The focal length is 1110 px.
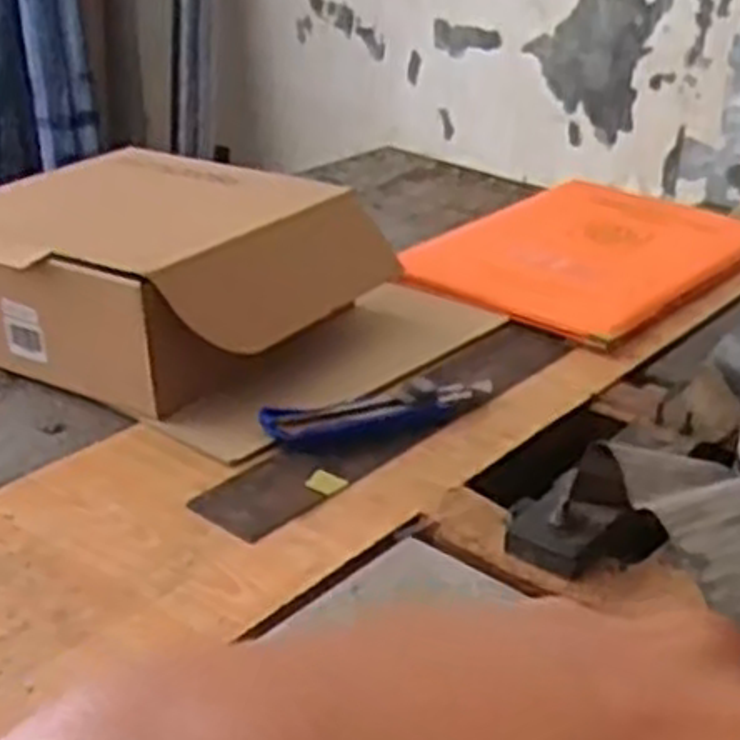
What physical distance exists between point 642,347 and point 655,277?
125 mm

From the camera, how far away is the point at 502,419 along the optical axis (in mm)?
816

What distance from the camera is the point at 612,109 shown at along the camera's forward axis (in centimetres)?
189.6

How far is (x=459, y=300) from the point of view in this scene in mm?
967

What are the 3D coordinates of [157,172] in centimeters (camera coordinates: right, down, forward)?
(-18.4, -16.9, 99.0)

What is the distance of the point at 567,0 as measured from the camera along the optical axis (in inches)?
75.18

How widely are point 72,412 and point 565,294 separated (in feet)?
1.42

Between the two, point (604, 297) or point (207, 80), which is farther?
point (207, 80)

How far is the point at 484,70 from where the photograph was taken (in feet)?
6.73

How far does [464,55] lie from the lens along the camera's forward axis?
207.6cm

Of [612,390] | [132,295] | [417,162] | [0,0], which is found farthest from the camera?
[0,0]

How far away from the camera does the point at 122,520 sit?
2.265 feet

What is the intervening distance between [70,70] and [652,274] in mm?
1568

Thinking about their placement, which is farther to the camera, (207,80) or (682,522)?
(207,80)

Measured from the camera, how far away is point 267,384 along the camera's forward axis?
81.7 cm

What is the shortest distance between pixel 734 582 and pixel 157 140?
2.10m

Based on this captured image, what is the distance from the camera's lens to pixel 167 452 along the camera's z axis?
76.2 centimetres

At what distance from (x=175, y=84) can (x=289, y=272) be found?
1643mm

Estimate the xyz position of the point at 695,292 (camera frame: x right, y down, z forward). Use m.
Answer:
(0.288, -0.067, 1.002)

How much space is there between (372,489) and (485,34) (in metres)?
1.48

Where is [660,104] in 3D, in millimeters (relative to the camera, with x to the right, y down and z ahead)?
(463, -418, 1838)

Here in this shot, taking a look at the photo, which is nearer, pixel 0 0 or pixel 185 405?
pixel 185 405

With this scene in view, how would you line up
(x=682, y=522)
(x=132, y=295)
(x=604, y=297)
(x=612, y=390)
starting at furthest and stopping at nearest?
(x=604, y=297)
(x=612, y=390)
(x=132, y=295)
(x=682, y=522)
